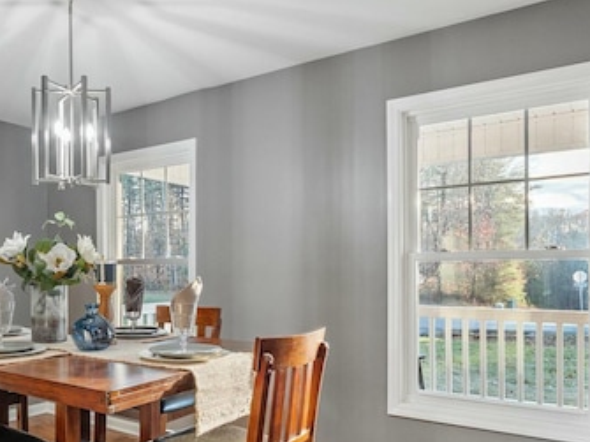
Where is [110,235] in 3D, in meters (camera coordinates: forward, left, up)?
(4.30, 1.43, -0.11)

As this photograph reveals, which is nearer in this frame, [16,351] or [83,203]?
[16,351]

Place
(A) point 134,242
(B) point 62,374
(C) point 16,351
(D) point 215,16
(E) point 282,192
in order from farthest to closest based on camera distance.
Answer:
(A) point 134,242
(E) point 282,192
(D) point 215,16
(C) point 16,351
(B) point 62,374

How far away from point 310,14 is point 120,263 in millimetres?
2311

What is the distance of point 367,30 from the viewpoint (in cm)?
315

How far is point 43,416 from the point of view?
4.24 metres

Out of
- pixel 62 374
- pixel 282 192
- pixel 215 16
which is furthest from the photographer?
pixel 282 192

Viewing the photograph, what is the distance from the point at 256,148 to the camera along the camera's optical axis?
145 inches

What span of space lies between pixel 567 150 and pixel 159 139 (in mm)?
2482

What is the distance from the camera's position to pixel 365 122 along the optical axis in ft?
10.9

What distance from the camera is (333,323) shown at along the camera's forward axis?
332 cm

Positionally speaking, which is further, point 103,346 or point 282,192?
point 282,192

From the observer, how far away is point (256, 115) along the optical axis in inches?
146

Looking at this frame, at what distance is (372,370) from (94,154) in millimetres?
1844

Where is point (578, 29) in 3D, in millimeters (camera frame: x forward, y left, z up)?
(2875, -1197, 817)

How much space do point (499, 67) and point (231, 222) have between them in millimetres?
1689

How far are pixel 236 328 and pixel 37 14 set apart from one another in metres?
2.09

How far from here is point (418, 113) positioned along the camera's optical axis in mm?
3236

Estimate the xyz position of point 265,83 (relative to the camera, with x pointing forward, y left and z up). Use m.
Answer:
(3.68, 0.21, 0.84)

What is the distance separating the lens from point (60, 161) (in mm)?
2455

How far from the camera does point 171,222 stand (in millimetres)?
4066

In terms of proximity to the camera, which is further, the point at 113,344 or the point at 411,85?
the point at 411,85

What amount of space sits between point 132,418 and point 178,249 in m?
1.20
